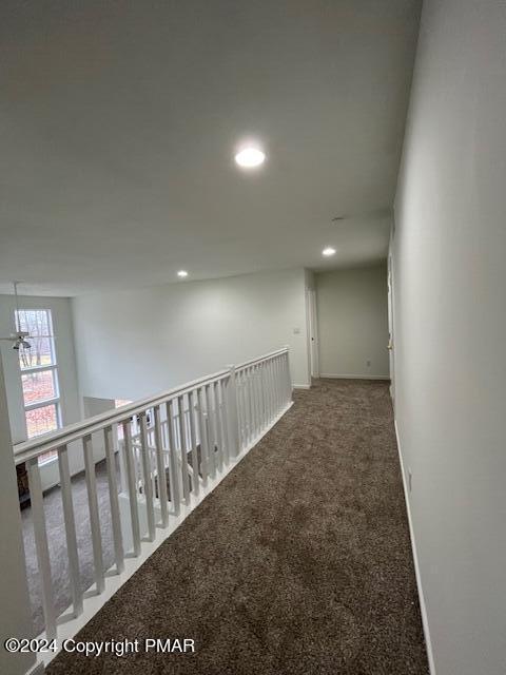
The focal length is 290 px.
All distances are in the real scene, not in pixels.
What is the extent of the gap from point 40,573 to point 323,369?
222 inches

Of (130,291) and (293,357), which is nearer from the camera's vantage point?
(293,357)

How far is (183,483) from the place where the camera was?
2.05 meters

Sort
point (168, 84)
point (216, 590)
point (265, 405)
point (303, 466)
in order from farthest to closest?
point (265, 405) > point (303, 466) > point (216, 590) > point (168, 84)

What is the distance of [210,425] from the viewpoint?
2.41m

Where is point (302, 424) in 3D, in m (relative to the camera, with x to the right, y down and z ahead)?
(0.61, 1.08, 3.58)

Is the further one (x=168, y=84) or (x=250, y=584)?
(x=250, y=584)

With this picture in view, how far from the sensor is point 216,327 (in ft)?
21.2

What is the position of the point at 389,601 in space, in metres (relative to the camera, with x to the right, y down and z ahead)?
(0.63, 1.21, 1.33)

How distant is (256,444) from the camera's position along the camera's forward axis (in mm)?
3064

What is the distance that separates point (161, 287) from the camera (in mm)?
7004

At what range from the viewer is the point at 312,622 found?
1.25m

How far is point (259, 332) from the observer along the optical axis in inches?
238

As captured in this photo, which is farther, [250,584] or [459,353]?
[250,584]

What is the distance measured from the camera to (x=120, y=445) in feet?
10.3

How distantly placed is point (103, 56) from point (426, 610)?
247 centimetres

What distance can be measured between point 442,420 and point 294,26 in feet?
4.60

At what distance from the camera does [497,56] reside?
427 mm

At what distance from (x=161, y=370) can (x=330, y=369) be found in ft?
13.2

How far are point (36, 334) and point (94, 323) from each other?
132 centimetres

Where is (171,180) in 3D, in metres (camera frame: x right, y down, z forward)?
(-0.56, -1.08, 1.99)

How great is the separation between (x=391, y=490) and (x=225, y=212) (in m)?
2.63

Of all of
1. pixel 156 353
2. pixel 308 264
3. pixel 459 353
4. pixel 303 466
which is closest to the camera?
pixel 459 353
